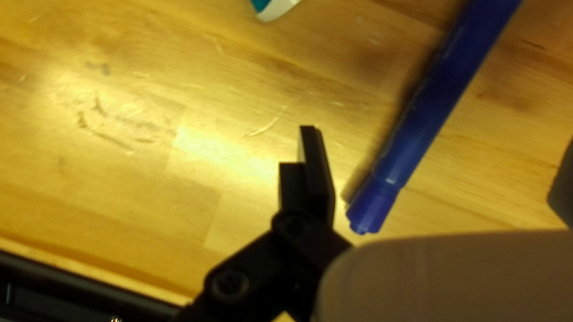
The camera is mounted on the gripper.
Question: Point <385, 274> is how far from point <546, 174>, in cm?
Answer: 10.5

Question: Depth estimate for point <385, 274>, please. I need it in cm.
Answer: 7.3

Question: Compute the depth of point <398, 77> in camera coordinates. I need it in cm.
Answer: 18.7

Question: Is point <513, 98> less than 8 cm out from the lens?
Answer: no

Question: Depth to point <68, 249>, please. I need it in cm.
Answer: 21.7

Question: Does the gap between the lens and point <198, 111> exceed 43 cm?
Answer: no

